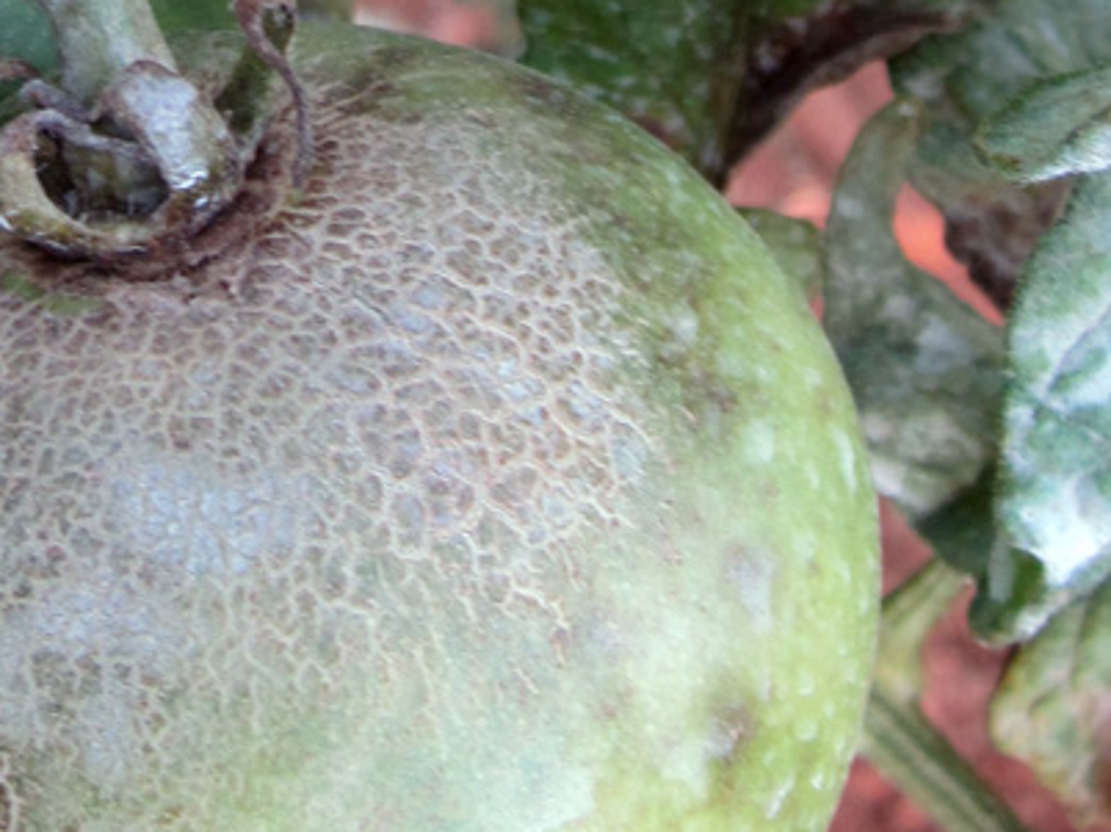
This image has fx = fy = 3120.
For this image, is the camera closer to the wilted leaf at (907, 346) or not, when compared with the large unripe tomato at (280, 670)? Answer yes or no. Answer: no
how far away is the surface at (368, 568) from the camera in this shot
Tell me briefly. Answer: About 16.2 centimetres.
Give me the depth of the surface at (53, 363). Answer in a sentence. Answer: The depth is 16.7 centimetres.
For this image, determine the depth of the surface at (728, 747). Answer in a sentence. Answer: It's roughly 16.8 centimetres from the lens.
